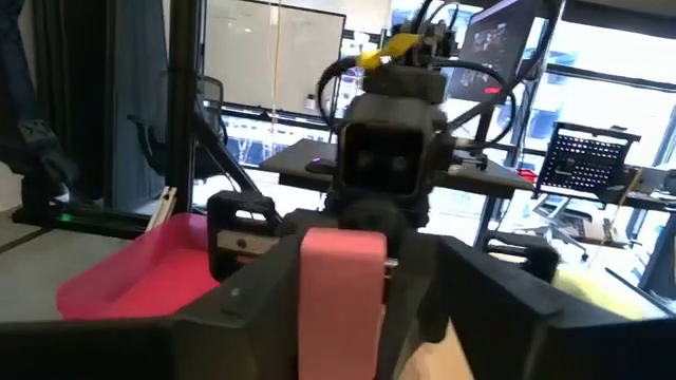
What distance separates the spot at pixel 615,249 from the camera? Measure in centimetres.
334.9 cm
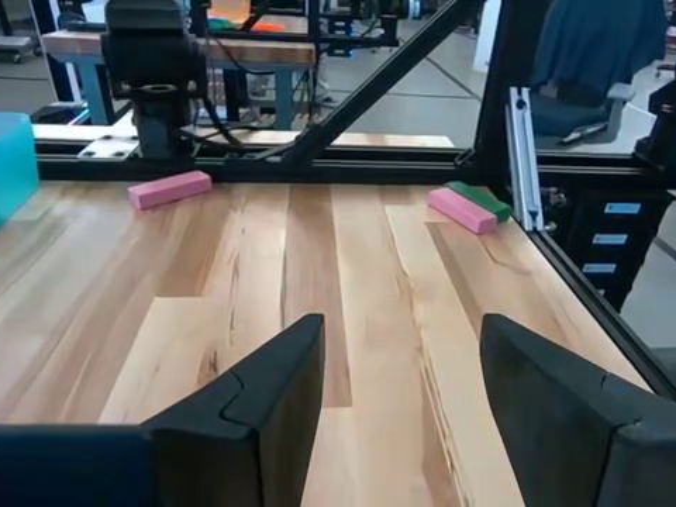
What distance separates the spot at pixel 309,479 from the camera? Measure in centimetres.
21.3 cm
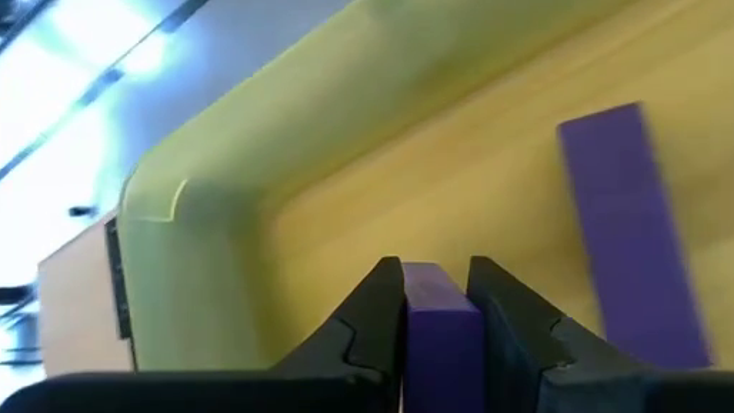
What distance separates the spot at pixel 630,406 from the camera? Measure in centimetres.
4.1 cm
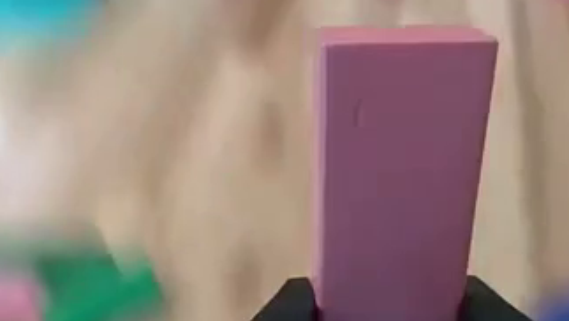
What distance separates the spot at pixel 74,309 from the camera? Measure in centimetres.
30.4 cm
